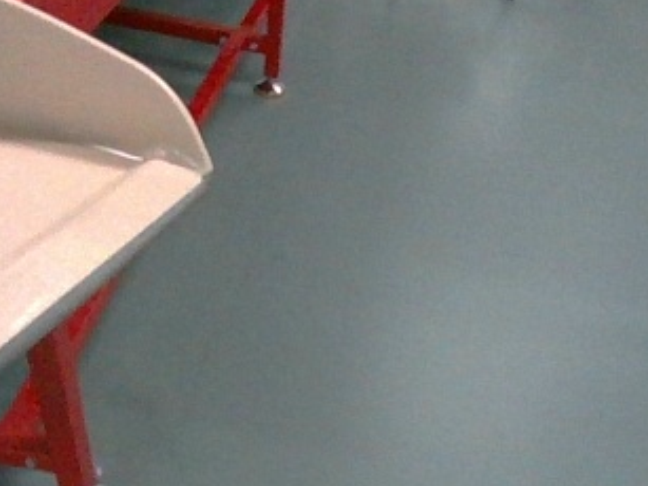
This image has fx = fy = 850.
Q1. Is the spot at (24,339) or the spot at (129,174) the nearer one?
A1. The spot at (24,339).

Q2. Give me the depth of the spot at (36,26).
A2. 30.1cm.

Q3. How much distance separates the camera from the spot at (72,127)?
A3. 31.0cm.

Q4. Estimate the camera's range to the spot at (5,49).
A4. 30.4cm.

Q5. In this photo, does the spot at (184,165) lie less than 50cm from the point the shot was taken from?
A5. Yes.

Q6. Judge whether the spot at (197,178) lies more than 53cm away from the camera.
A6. No.

